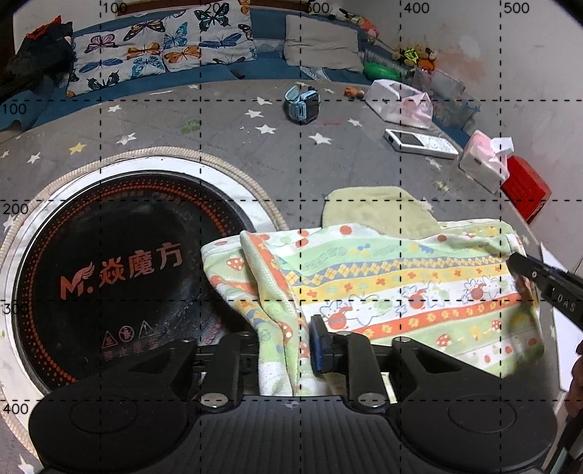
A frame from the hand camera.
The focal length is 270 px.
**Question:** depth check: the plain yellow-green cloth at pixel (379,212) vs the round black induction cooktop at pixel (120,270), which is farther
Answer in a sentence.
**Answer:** That would be the plain yellow-green cloth.

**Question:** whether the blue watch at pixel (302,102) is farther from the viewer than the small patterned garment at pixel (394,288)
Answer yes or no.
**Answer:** Yes

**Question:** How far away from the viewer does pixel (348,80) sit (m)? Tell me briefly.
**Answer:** 1.430 m, roughly.

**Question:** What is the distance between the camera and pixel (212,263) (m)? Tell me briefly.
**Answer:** Estimated at 0.176 m.

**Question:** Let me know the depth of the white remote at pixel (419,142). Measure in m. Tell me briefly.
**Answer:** Close to 0.372 m.

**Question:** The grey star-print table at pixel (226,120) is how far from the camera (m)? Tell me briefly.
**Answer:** 0.315 m.

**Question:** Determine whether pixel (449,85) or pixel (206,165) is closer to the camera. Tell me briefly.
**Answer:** Going with pixel (206,165).

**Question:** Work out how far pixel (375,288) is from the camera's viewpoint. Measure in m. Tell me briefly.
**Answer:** Close to 0.189 m.

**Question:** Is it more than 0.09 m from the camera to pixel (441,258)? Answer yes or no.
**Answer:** Yes

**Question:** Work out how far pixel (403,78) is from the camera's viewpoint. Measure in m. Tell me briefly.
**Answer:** 1.470 m or so.

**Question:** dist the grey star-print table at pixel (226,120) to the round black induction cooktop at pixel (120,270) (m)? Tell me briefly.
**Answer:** Just about 0.235 m.

